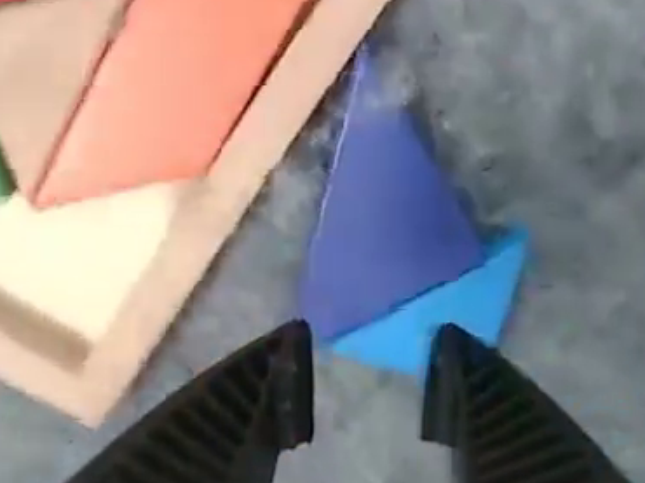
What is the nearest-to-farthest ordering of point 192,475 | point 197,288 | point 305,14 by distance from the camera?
point 192,475
point 305,14
point 197,288

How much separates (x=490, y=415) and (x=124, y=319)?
3.36 inches

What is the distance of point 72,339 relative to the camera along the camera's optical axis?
169 mm

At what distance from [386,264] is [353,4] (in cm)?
5.0

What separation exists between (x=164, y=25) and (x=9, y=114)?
0.035 metres

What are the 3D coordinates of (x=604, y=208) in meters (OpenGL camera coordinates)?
(0.058, 0.007, -0.161)

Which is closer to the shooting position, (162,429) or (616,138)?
(162,429)

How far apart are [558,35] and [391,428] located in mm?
94

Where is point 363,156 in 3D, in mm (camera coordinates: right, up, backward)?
(8, 16, -149)

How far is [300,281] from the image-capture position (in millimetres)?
168

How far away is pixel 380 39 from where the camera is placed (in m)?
0.148

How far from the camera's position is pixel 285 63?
14.3cm

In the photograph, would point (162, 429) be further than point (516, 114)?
No

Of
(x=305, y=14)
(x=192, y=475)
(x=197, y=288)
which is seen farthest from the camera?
(x=197, y=288)

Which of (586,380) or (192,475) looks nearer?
(192,475)

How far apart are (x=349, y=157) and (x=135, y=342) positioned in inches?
2.34

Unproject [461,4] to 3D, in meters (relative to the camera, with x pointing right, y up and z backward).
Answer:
(0.026, 0.044, -0.146)

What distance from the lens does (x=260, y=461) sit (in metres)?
0.106

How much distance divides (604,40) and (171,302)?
9.9 centimetres

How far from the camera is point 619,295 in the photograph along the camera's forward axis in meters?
0.168

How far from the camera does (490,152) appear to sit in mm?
157

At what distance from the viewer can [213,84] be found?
145 millimetres

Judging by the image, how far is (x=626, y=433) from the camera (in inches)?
7.15
